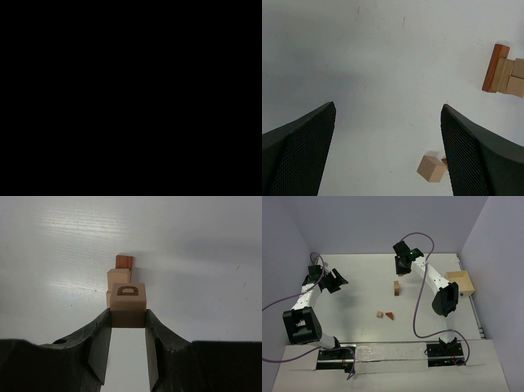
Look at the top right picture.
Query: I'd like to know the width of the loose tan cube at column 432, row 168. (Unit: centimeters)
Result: Approx. 4.0 centimeters
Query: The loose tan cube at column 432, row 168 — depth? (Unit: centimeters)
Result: Approx. 36.7 centimeters
